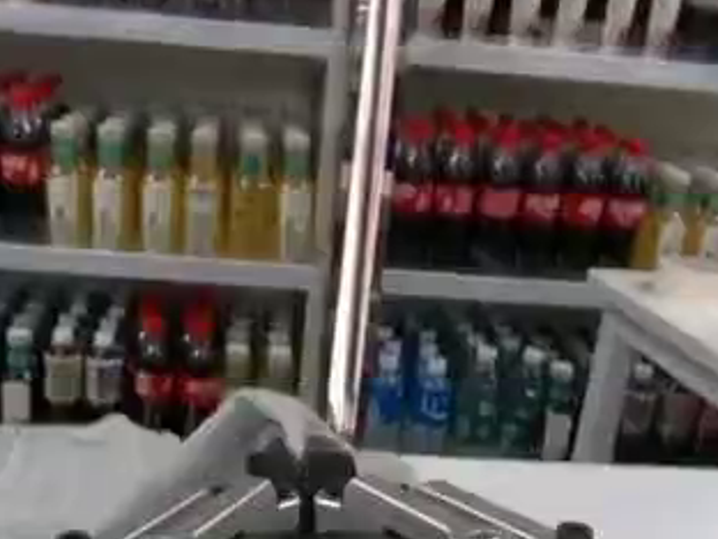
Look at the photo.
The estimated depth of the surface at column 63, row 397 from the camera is 1.20 m.
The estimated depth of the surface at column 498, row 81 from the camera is 1.48 m.
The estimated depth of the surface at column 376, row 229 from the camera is 1.10 m.
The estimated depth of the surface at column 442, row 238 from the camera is 1.27 m.
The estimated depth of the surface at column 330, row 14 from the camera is 1.20 m.
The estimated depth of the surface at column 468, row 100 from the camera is 1.49 m.
